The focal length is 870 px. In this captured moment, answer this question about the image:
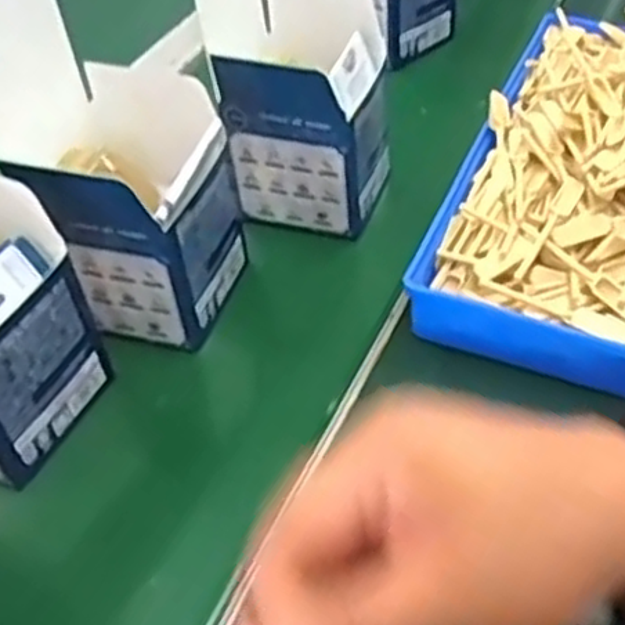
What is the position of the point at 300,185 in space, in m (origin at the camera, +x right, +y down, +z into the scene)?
(-0.006, -0.078, 0.541)

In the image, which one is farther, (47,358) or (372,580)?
(47,358)

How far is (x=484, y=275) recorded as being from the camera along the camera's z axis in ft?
1.56

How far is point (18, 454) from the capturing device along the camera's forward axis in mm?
446

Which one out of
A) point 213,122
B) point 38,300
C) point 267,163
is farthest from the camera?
point 267,163

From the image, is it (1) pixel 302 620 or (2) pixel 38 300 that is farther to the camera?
(2) pixel 38 300

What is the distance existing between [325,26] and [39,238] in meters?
0.23

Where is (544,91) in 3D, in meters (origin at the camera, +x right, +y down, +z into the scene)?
(0.151, -0.144, 0.554)

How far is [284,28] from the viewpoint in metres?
0.57

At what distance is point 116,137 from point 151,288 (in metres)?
0.10

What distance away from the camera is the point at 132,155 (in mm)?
512

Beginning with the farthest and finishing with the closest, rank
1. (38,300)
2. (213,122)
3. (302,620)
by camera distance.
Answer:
1. (213,122)
2. (38,300)
3. (302,620)

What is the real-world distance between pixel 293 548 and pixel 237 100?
318 millimetres

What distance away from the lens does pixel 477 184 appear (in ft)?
1.71

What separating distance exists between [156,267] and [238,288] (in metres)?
0.09

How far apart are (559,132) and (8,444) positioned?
1.145 ft

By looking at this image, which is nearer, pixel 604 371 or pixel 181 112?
pixel 604 371

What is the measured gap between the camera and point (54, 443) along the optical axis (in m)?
0.46

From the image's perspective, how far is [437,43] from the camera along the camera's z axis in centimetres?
71.8

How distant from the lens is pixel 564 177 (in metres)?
0.51

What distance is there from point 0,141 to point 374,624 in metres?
0.30

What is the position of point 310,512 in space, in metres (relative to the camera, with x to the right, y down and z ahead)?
(0.000, 0.059, 0.262)

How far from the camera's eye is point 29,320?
0.42m
